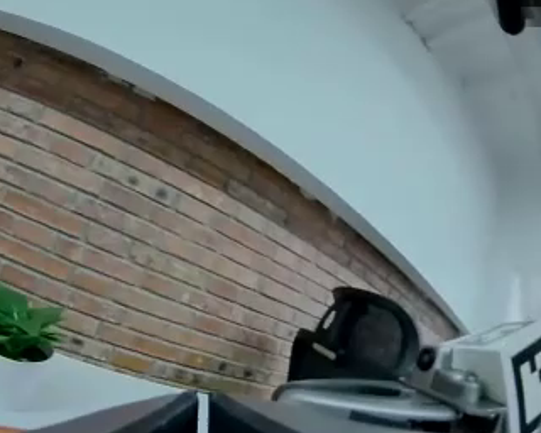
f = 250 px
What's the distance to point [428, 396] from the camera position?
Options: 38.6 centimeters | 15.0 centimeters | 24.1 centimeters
15.0 centimeters
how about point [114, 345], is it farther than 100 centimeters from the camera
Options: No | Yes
No
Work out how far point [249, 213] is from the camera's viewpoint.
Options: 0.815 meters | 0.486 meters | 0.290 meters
0.815 meters
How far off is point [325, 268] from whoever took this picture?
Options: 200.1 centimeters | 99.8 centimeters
99.8 centimeters
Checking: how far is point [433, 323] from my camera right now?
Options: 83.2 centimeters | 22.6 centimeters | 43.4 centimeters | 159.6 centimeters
159.6 centimeters
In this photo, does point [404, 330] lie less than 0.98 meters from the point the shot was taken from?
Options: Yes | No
Yes
